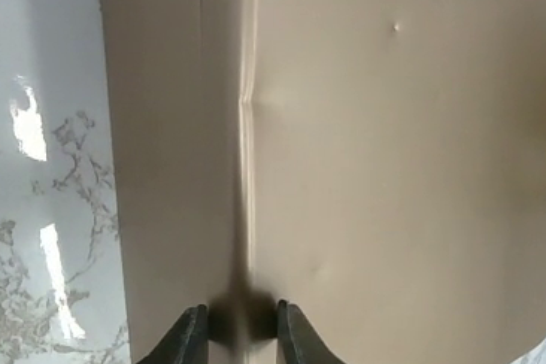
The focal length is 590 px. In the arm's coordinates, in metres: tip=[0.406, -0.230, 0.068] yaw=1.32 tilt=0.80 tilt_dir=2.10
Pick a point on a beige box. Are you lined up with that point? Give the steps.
Beige box: pixel (402, 109)
Where the gripper would land if lowered straight down: (239, 318)
Error right in the picture ≈ 0.044 m
Error up in the picture ≈ 0.049 m
Picture right, in the arm's axes = (cos(yaw), sin(yaw)) = (cos(1.32), sin(1.32)) = (0.248, 0.969)
Picture up, in the arm's axes = (-sin(yaw), cos(yaw)) = (-0.969, 0.248)
Move = error right · picture right + error up · picture up = 0.044 · (0.248, 0.969) + 0.049 · (-0.969, 0.248) = (-0.037, 0.055) m
Target = tip + move = (0.406, -0.230) + (-0.037, 0.055) = (0.369, -0.175) m
Length of the move = √((-0.037)² + 0.055²) = 0.066 m
Lined up (within 0.02 m)? 0.066 ≥ 0.02, so no
